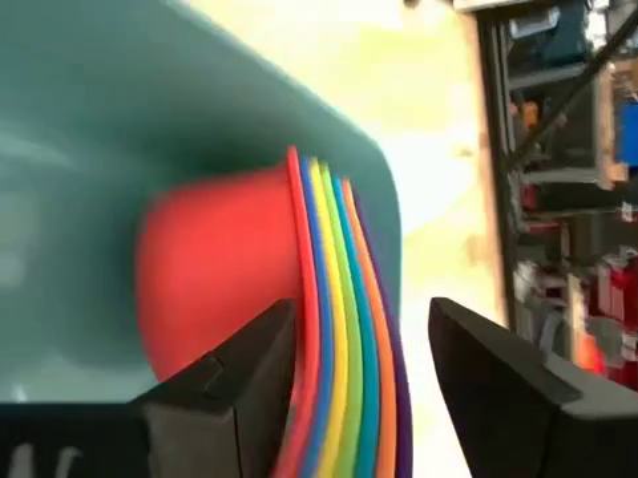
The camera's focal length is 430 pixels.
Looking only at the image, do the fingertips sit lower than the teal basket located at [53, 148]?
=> Yes.
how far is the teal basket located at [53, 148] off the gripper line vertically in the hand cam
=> 3.4 cm up.
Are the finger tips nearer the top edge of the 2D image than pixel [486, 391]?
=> Yes.
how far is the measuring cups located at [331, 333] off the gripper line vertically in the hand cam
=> 0.2 cm down.
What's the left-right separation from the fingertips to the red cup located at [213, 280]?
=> 4.2 cm left.
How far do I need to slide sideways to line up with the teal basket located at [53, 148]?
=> 10.1 cm left.
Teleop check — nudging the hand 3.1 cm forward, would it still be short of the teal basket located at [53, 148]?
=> Yes.
